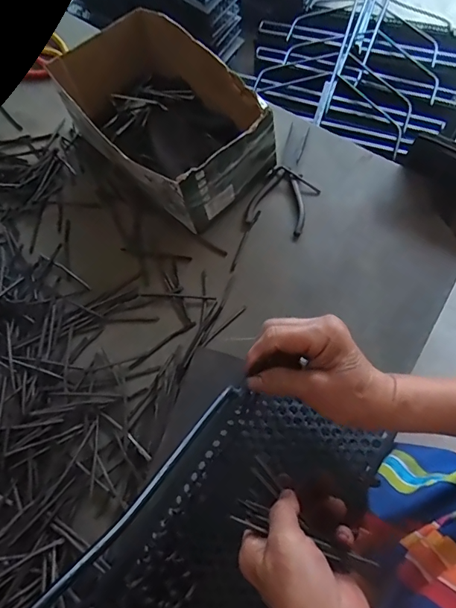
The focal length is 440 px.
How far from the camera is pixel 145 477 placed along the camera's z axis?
476 mm

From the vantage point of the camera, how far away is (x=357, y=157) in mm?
648

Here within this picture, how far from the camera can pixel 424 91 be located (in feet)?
4.08

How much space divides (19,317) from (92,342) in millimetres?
102

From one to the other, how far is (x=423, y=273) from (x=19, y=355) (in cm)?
52.3

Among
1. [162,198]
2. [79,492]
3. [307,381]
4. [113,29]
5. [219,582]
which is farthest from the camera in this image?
[113,29]

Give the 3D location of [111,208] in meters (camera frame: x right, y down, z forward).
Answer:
(-0.170, -0.140, 0.635)

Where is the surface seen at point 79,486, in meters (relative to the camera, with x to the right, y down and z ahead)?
(-0.161, 0.198, 0.472)

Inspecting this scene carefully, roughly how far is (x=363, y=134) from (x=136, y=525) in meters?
1.12

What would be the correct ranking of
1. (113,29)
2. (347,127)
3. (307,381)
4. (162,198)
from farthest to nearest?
(347,127), (113,29), (162,198), (307,381)

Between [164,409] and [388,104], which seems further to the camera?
[388,104]

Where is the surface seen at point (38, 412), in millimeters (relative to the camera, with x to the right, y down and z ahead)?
(-220, 126, 507)

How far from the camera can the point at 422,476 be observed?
0.48 meters

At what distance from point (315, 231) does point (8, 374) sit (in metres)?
0.43

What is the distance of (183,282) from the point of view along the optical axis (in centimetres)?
57.5

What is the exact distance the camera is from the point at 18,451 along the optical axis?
0.48 m

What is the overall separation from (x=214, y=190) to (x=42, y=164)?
0.981 ft

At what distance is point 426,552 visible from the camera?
35.7cm

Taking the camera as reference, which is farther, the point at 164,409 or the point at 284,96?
the point at 284,96

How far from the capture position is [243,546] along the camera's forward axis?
0.33 m

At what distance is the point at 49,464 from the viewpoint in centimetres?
48.5

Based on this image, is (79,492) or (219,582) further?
(79,492)

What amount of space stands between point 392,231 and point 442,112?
2.713 ft
